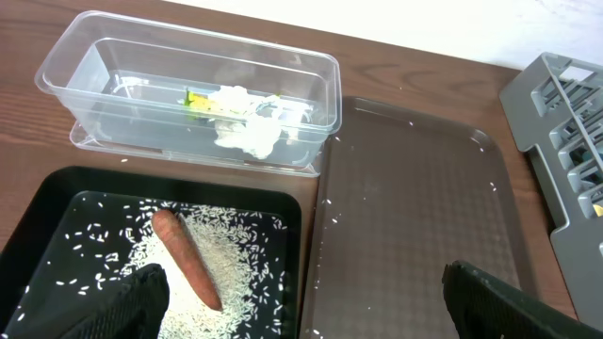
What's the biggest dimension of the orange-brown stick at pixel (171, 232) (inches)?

4.9 inches

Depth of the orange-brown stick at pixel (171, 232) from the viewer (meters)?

0.318 meters

